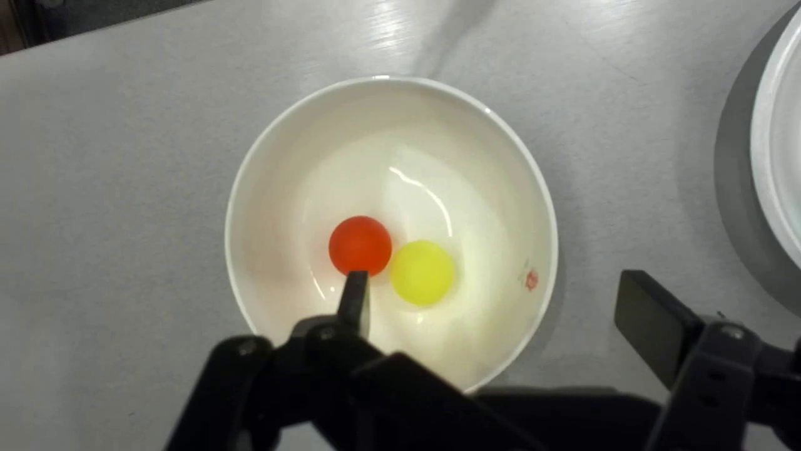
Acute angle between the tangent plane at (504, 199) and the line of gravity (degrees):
27
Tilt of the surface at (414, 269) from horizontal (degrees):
9
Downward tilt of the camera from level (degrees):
79
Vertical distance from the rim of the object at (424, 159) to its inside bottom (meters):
0.07
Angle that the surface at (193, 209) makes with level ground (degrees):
0
